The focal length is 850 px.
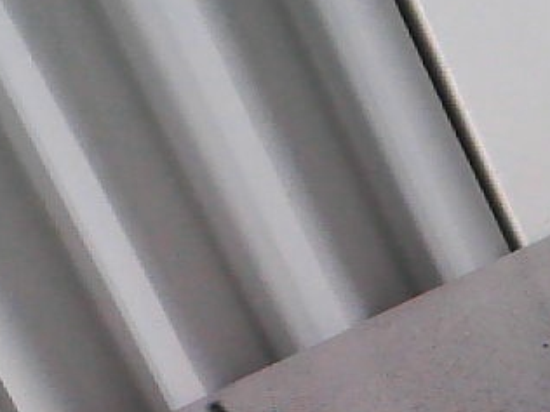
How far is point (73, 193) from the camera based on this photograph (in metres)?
0.669

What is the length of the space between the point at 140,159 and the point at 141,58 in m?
0.081

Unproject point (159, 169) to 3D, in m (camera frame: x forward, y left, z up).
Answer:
(0.685, 0.093, 0.029)

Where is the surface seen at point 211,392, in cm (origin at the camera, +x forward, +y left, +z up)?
(68.2, 5.1, -15.1)

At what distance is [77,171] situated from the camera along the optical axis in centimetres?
65.7

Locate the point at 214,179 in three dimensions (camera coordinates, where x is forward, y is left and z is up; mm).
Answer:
(691, 49, 21)

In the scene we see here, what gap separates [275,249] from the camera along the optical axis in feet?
2.247

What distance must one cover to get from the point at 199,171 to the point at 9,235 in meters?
0.161

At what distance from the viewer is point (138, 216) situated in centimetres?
66.4

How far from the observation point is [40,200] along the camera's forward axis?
69.4cm

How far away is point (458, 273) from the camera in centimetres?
69.2

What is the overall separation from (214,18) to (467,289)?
0.276m

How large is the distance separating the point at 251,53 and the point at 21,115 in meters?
0.187

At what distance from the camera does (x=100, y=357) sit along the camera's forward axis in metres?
0.705

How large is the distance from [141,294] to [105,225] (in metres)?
0.062

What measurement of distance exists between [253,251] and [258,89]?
0.134 metres

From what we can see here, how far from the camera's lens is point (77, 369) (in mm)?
691

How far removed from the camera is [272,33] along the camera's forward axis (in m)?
0.668
